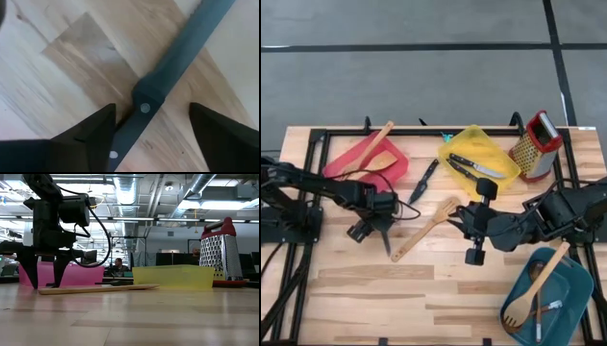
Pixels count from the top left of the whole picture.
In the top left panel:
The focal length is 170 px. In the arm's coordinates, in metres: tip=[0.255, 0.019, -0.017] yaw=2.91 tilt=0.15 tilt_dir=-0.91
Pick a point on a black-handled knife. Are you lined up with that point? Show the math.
Black-handled knife: pixel (180, 65)
Going straight down, the gripper lands at: (155, 110)
Gap right in the picture ≈ 0.013 m
Gap up in the picture ≈ 0.031 m
Picture right, in the arm's axes = (cos(yaw), sin(yaw)) = (cos(2.91), sin(2.91)) = (-0.973, 0.230)
Picture up, in the arm's axes = (-sin(yaw), cos(yaw)) = (-0.230, -0.973)
Move = gap right × picture right + gap up × picture up = 0.013 × (-0.973, 0.230) + 0.031 × (-0.230, -0.973) = (-0.020, -0.027) m
Target = tip + move = (0.255, 0.019) + (-0.020, -0.027) = (0.235, -0.008) m
Distance to move = √((-0.020)² + (-0.027)²) = 0.034 m
Lined up (within 0.02 m)? 0.034 ≥ 0.02, so no
